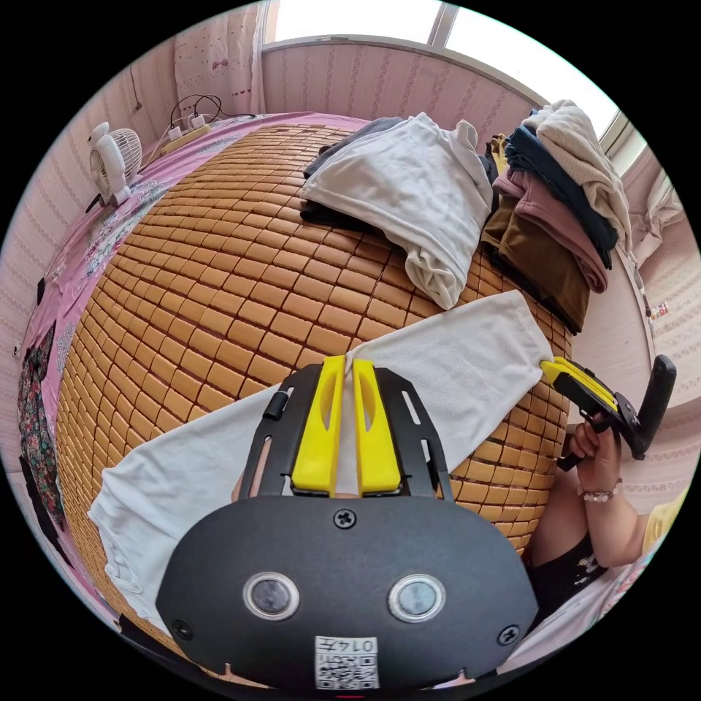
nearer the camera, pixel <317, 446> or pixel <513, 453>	pixel <317, 446>
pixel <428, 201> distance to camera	7.0 inches
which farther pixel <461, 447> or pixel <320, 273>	pixel <320, 273>
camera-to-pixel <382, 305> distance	7.5 inches
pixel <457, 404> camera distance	6.9 inches
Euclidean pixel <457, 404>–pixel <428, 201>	8.5 inches
